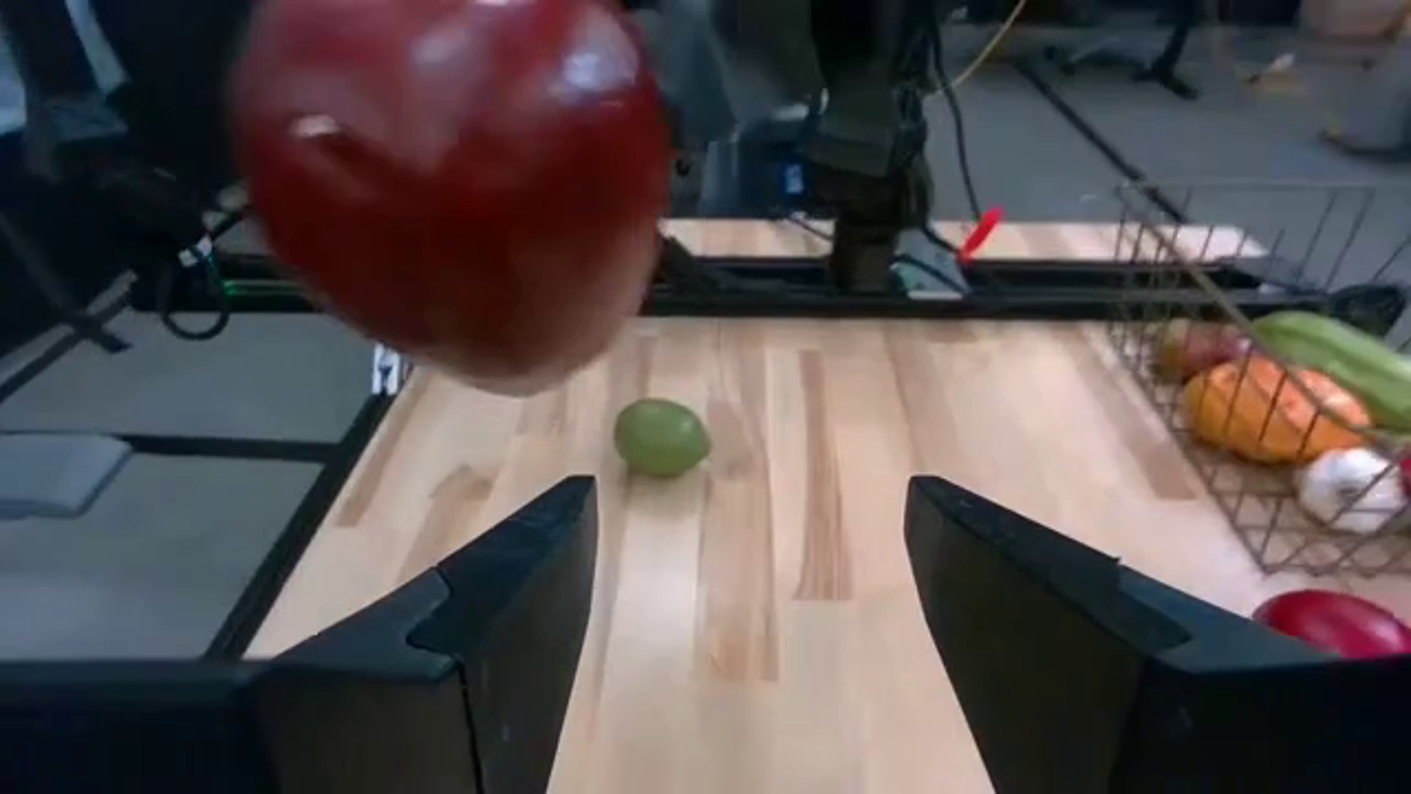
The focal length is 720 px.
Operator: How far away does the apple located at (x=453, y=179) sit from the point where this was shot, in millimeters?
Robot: 107 millimeters
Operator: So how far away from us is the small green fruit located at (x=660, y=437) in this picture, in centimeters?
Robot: 43.8 centimeters
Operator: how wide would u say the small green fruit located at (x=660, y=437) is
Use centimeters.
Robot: 5.9 centimeters
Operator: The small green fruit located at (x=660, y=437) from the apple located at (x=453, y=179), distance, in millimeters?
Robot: 336 millimeters
